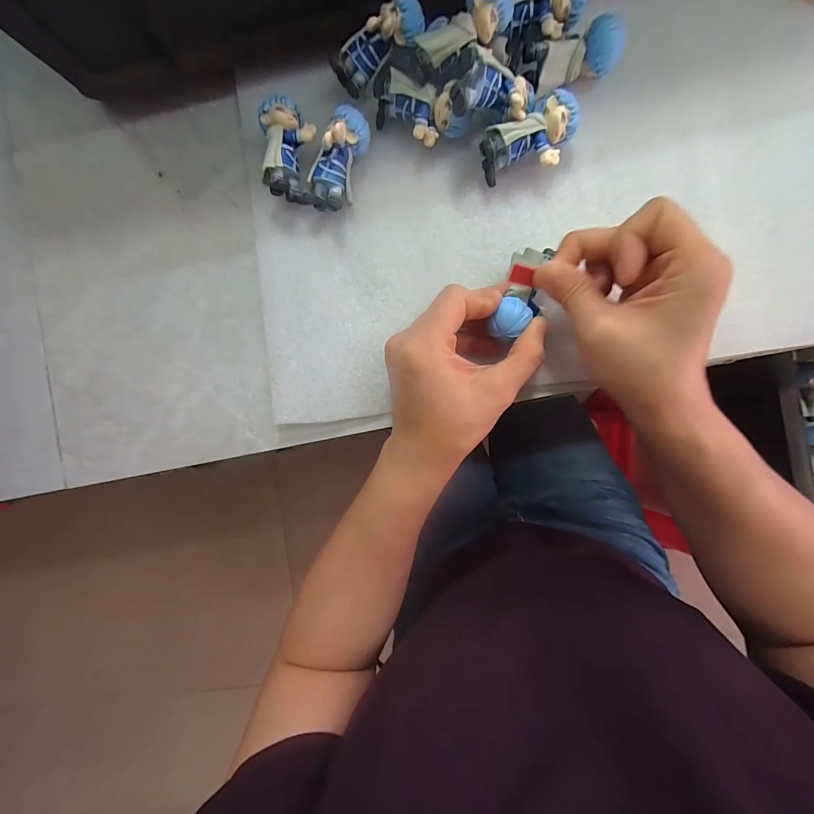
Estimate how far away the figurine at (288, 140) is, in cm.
24.6
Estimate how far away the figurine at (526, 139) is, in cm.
23.4
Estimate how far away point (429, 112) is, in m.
0.227
